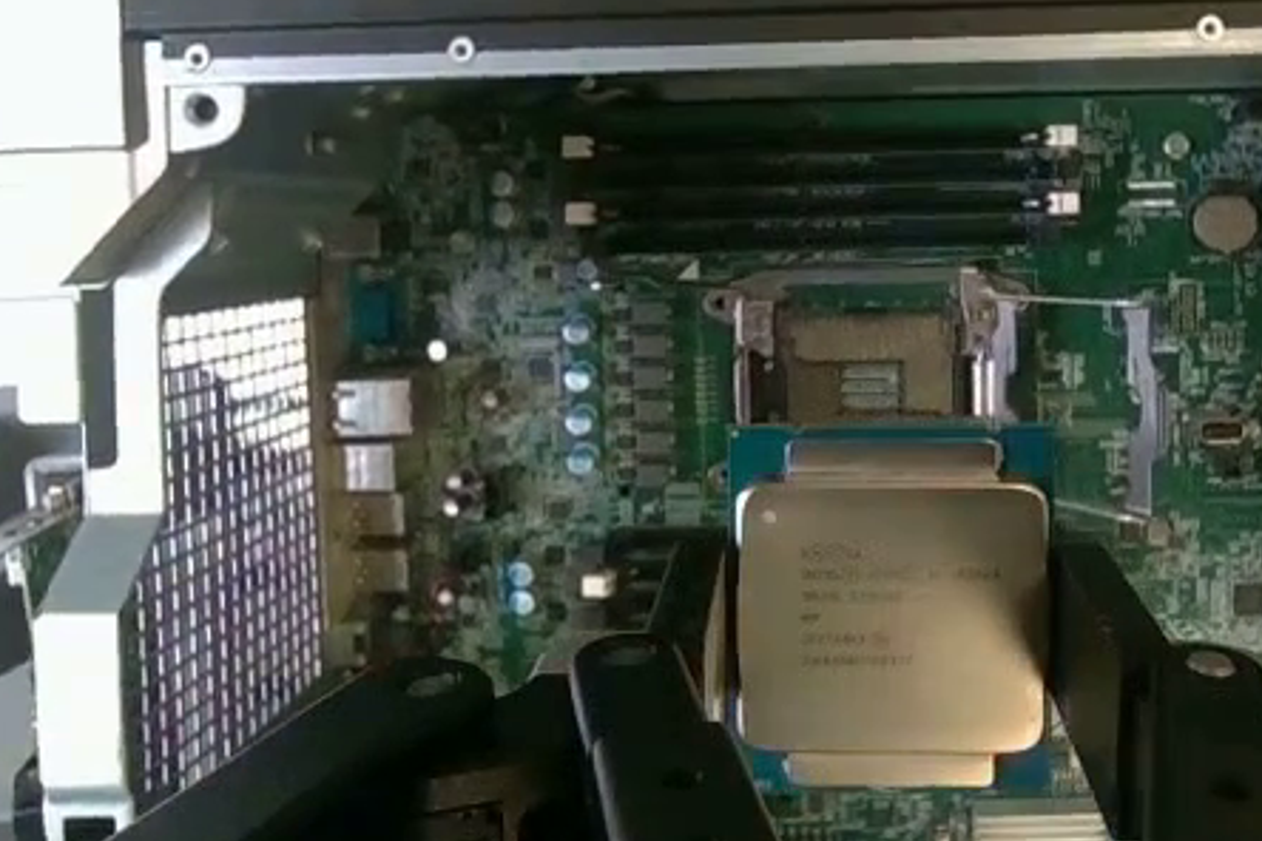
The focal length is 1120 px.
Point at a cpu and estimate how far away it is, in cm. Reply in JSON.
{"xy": [891, 623], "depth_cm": 13.5}
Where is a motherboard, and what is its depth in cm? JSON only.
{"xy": [1169, 419], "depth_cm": 35.7}
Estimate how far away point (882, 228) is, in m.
0.355
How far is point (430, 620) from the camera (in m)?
0.358
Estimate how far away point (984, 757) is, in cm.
13.6
